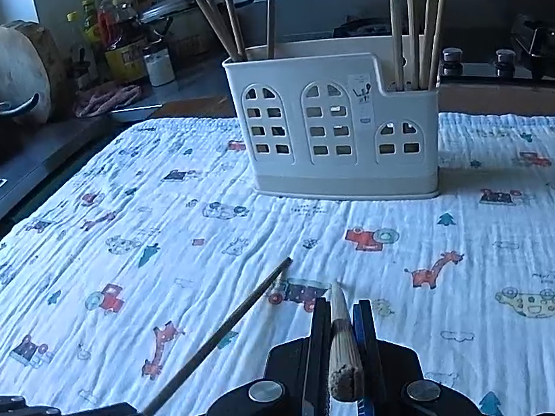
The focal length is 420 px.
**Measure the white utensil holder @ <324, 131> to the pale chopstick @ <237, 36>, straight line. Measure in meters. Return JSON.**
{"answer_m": 0.123}

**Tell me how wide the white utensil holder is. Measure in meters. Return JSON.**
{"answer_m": 0.186}

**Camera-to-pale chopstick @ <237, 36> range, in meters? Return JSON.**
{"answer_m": 0.359}

